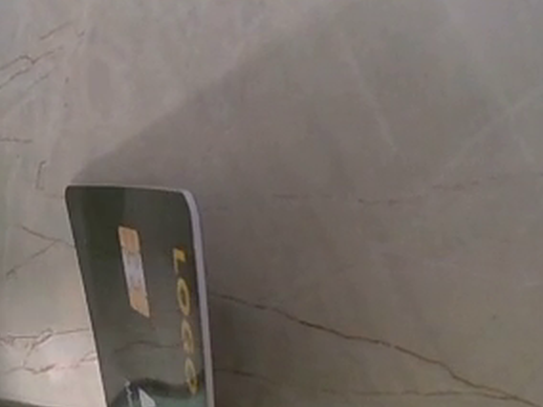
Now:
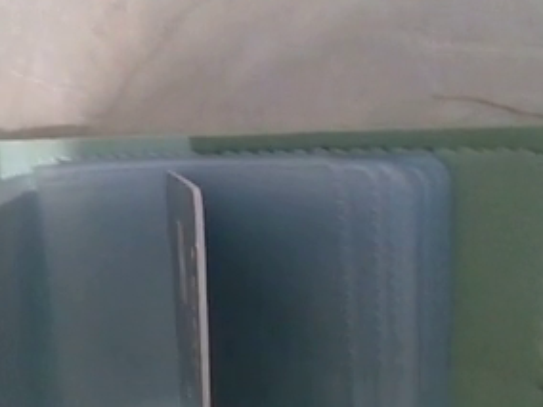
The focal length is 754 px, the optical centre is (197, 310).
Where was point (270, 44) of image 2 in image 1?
out of view
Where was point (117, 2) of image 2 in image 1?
out of view
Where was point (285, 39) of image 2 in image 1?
out of view
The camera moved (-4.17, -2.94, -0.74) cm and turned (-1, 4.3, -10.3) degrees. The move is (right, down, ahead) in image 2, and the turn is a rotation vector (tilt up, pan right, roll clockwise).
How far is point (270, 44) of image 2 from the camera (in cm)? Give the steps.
Same point in image 1: out of view, so can't triangulate
Estimated depth ≈ 11.3 cm
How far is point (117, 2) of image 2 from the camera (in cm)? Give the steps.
Same point in image 1: out of view, so can't triangulate
Estimated depth ≈ 12.4 cm
